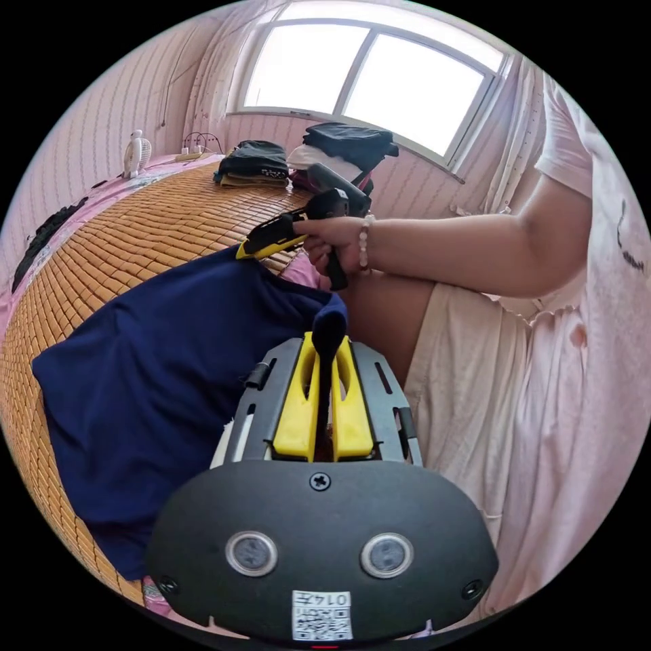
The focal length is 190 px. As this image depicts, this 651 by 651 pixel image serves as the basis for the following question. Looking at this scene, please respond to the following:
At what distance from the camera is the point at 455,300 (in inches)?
8.68

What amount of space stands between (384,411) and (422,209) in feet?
6.767

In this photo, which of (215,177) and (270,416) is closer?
(270,416)

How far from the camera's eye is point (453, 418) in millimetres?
178

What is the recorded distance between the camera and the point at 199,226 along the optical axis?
400 millimetres

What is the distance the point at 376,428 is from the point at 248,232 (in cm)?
51.5

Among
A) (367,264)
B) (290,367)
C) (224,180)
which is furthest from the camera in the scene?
(224,180)

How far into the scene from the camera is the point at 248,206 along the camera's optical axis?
1.695ft

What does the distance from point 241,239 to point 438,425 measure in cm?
52.2

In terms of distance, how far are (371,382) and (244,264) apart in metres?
0.318

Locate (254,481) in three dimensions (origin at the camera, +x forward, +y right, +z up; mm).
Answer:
(43, -21, -44)

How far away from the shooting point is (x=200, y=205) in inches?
18.56

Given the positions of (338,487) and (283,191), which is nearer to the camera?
(338,487)

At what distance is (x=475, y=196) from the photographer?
3.799ft

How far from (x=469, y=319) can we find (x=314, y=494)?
254 millimetres

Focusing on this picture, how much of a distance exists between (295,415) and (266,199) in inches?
29.48

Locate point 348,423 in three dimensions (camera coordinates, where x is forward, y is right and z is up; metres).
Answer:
(0.068, 0.008, -0.035)

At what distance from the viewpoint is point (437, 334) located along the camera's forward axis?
222mm

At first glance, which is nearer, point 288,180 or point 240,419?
point 240,419

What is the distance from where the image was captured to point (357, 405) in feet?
0.247

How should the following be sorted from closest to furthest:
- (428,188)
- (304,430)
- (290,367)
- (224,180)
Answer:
(304,430), (290,367), (224,180), (428,188)

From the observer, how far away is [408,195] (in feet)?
4.751

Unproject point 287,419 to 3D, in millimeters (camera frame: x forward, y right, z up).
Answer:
(69, -16, -34)
